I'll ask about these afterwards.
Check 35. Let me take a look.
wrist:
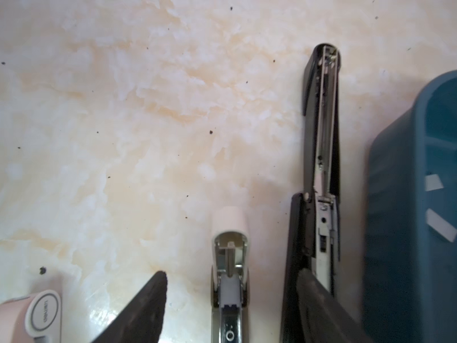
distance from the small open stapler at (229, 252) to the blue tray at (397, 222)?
105 mm.

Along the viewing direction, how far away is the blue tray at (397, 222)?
117 mm.

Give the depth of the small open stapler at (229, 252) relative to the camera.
111 mm.

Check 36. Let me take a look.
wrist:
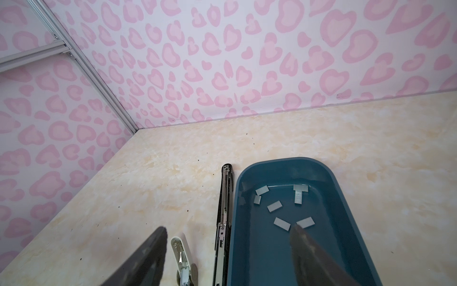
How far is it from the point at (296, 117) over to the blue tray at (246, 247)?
373 mm.

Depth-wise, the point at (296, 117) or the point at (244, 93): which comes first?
The point at (296, 117).

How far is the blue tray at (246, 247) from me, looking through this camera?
272 mm.

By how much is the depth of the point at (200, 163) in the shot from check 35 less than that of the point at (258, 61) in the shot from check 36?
314 mm.

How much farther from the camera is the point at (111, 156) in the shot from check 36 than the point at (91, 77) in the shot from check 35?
566 mm.

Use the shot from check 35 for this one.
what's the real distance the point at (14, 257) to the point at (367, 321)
275 mm.

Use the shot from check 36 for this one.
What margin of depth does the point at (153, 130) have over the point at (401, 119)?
385 mm.

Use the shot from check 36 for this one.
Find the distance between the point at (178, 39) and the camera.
521 mm.

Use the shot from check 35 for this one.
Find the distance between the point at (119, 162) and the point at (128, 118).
43 mm.

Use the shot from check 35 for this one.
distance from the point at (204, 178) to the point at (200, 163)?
14 mm.

